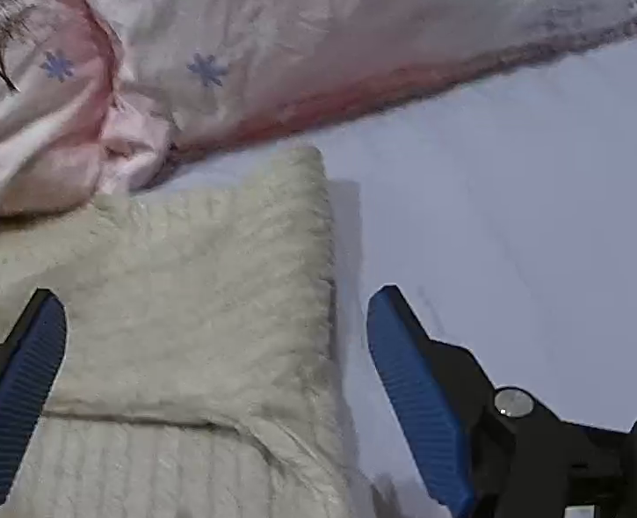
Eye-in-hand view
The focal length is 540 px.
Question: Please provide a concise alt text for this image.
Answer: A cream ribbed textile lies on a pale surface between two blue and black gripper jaws, with pink patterned fabric behind it.

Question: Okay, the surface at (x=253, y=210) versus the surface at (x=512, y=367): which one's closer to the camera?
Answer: The surface at (x=512, y=367) is nearer the lens.

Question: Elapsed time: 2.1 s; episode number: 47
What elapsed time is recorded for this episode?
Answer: The recorded elapsed time is 2.1 s.

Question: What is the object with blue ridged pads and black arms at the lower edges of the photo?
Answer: It is a gripper with two jaws.

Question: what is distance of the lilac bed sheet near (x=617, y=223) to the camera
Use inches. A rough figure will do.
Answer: Somewhere near 10 inches.

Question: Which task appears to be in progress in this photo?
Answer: Folding or handling fabric

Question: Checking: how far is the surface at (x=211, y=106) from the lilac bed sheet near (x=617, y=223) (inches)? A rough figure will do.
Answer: 10 inches

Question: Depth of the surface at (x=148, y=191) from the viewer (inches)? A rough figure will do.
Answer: About 15 inches.

